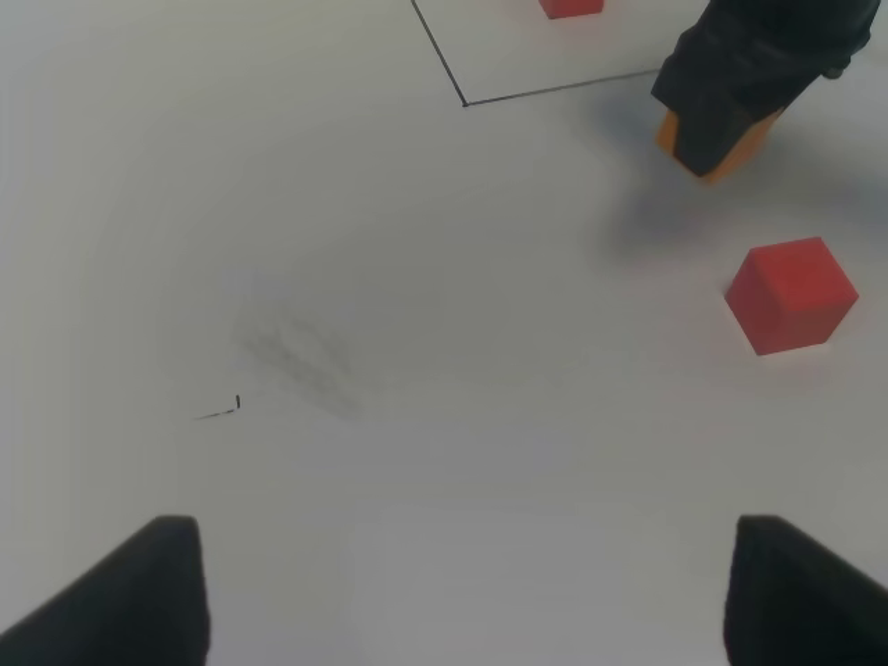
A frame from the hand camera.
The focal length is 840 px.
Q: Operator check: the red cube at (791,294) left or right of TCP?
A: Right
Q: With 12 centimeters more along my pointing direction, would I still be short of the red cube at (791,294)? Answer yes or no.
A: Yes
